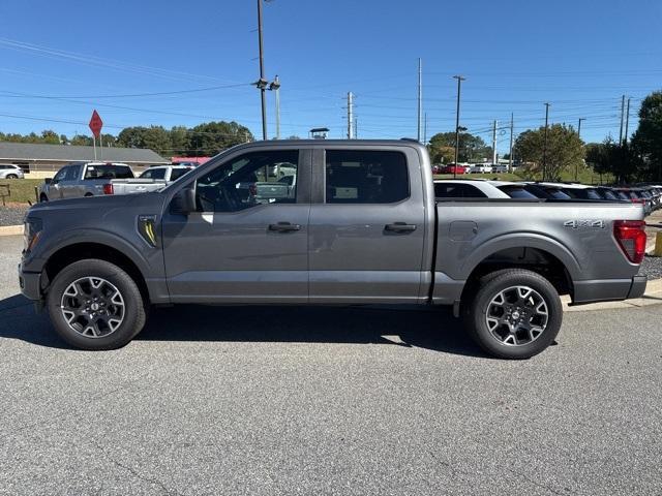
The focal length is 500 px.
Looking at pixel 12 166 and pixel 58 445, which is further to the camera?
pixel 12 166

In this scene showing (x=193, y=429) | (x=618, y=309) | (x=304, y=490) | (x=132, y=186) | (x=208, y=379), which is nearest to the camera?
(x=304, y=490)

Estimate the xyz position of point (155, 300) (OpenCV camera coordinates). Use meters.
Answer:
(-1.59, 0.47, 4.50)

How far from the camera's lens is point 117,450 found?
2973 mm

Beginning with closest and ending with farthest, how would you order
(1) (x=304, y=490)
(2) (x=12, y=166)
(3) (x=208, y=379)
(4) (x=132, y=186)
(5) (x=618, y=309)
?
(1) (x=304, y=490) → (3) (x=208, y=379) → (5) (x=618, y=309) → (4) (x=132, y=186) → (2) (x=12, y=166)

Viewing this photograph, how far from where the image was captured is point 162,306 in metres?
4.71

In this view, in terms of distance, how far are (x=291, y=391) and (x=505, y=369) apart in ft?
6.13

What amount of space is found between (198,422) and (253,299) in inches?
53.3

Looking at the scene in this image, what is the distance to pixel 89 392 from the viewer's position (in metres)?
3.73

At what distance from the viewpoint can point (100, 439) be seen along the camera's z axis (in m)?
3.09

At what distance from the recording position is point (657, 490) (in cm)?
266

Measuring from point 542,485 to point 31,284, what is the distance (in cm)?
436

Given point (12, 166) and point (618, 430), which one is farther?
point (12, 166)

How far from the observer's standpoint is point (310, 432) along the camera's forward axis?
3.20 meters

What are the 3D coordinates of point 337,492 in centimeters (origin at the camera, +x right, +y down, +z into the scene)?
(4, 129, 261)

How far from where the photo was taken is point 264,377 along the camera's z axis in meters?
4.03

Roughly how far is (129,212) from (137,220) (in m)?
0.10

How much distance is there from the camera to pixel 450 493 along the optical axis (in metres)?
2.62

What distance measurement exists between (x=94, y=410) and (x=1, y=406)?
669mm

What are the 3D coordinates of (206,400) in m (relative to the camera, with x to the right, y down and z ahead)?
(-0.91, 1.11, 3.62)

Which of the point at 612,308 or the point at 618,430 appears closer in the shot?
the point at 618,430

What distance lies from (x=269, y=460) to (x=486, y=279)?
252 cm

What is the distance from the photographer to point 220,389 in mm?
3805
